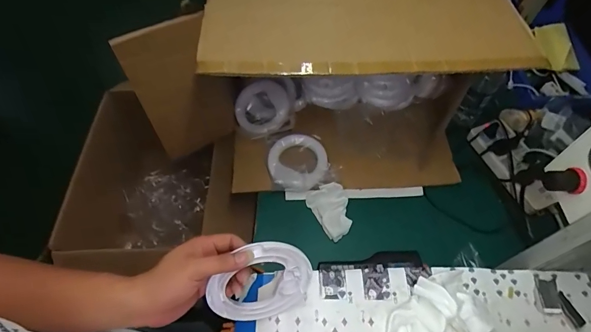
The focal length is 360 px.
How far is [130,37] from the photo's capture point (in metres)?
0.555

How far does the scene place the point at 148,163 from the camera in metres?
1.071

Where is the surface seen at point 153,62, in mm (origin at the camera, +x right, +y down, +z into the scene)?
(-245, -179, 614)

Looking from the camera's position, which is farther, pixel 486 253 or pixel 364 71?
pixel 486 253

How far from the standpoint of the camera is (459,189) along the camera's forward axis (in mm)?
797

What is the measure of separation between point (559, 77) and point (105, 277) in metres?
1.117

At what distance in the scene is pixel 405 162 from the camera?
2.576 ft

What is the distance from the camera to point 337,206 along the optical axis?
760 millimetres

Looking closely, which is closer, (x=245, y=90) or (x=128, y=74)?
(x=128, y=74)

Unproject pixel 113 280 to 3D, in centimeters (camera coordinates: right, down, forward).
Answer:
(-19.7, 12.4, 38.7)

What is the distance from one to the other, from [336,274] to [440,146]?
1.270 feet

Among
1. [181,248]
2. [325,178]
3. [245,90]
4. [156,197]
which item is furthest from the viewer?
[156,197]

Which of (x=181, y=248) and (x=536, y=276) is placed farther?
(x=536, y=276)

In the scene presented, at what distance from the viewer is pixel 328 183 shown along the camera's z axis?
2.497 feet

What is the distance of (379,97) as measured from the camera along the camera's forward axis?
0.868 m

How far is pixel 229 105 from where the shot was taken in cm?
83.5

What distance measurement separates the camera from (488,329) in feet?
1.535

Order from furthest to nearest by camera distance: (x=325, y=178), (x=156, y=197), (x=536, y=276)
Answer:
(x=156, y=197), (x=325, y=178), (x=536, y=276)

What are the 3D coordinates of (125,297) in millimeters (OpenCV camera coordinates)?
(-181, 139, 380)

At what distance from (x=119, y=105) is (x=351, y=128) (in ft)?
1.887

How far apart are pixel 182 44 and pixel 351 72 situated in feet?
0.934

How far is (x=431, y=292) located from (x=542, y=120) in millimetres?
651

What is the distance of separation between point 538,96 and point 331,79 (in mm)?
524
